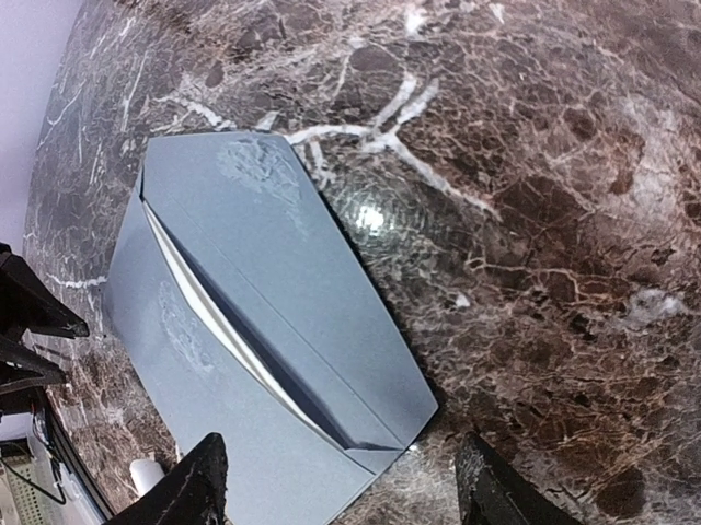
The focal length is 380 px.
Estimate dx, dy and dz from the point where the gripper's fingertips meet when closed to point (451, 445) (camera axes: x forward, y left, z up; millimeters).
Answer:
(9, -34, -4)

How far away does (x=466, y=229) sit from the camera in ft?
0.343

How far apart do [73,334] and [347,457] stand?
0.206m

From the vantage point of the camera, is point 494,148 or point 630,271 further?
point 494,148

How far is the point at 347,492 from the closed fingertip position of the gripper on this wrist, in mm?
42

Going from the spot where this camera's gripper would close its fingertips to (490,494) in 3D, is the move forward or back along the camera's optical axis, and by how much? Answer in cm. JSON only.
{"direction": "back", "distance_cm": 2.5}

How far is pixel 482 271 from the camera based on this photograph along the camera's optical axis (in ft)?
0.332

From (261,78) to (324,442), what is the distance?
0.157 meters

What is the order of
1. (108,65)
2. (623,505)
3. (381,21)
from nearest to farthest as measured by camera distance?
(623,505)
(381,21)
(108,65)

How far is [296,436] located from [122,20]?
16.65 inches

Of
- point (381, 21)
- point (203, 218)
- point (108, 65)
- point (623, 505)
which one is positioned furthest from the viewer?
point (108, 65)

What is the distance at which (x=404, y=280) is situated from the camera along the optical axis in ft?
0.377

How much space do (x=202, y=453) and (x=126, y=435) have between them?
21.3 centimetres

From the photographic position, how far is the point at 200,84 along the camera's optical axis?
185 mm

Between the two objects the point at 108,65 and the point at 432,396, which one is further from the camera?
the point at 108,65

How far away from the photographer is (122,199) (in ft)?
0.770

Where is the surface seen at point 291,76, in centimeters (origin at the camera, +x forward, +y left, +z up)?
(14.6, 2.1, 8.0)

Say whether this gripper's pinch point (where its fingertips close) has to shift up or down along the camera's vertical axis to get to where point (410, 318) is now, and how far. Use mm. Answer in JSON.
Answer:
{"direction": "up", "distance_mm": 35}

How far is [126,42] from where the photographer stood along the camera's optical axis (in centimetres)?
27.2

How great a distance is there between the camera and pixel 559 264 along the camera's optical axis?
8.9cm

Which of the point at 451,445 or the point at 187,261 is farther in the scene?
the point at 187,261

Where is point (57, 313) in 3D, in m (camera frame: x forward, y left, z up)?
(0.200, 0.189, -0.034)

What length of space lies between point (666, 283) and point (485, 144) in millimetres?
65

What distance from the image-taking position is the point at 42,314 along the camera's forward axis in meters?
0.204

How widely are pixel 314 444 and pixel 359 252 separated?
0.073 meters

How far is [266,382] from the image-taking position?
140mm

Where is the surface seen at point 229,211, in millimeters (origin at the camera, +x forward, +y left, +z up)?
(161, 49, 23)
